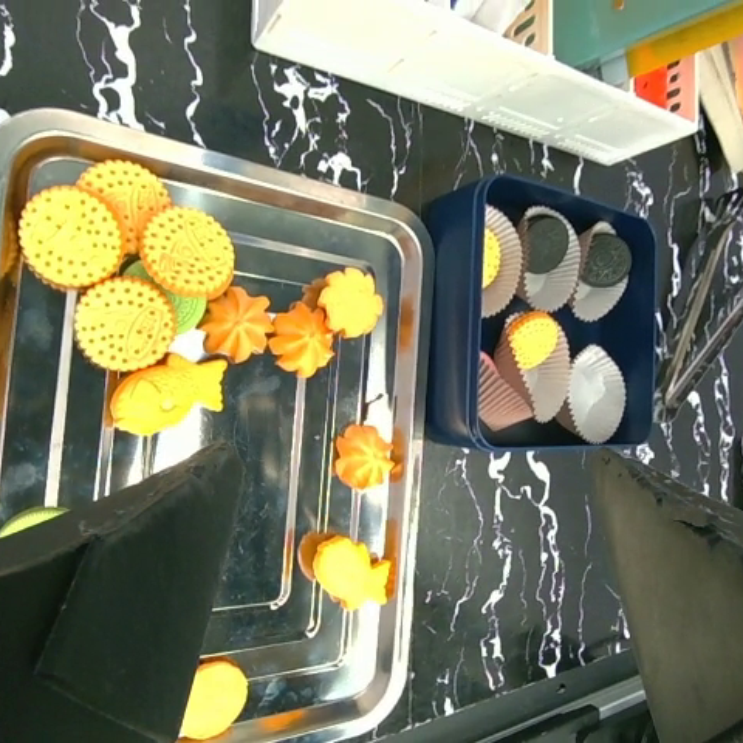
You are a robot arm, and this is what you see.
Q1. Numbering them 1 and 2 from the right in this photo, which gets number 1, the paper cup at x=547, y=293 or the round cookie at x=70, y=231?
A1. The paper cup

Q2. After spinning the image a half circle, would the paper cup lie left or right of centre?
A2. Left

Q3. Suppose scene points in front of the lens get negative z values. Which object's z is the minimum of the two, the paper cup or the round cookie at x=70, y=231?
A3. The paper cup

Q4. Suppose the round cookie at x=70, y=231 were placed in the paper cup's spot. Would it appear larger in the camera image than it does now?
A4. No

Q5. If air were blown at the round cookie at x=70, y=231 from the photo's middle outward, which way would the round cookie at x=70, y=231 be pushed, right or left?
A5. Left

